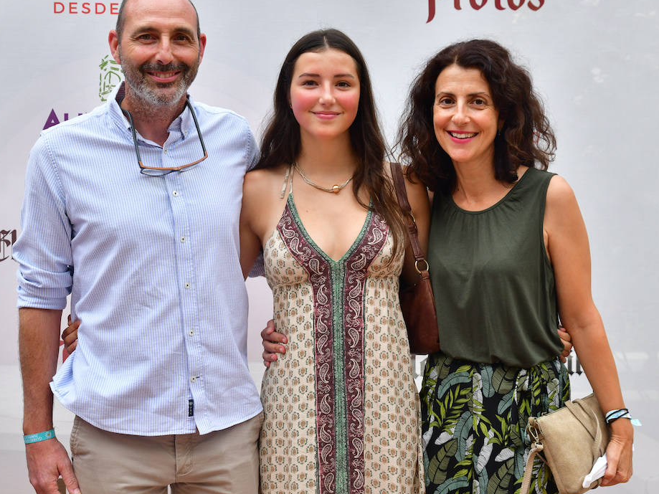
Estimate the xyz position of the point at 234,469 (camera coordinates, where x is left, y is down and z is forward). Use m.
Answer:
(0.22, 0.52, 1.89)

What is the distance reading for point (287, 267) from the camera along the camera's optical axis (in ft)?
6.30

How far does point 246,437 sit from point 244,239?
0.50m

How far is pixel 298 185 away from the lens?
2.04 metres

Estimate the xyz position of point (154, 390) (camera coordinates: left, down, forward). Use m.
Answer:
(0.40, 0.32, 1.82)

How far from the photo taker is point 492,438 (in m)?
1.90

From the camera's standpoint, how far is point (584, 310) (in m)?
1.96

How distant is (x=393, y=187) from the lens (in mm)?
2066

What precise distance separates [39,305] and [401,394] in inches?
34.7

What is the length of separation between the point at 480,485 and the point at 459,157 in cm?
78

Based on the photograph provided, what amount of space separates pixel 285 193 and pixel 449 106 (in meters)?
0.46

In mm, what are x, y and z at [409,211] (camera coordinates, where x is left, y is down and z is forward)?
(-200, -91, 2028)

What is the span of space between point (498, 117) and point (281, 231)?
605 millimetres

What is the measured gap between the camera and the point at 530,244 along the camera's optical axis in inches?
74.9

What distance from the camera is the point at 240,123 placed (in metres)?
2.08

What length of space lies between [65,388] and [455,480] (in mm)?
943

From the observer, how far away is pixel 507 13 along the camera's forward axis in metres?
2.88

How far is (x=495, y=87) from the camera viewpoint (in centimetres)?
195
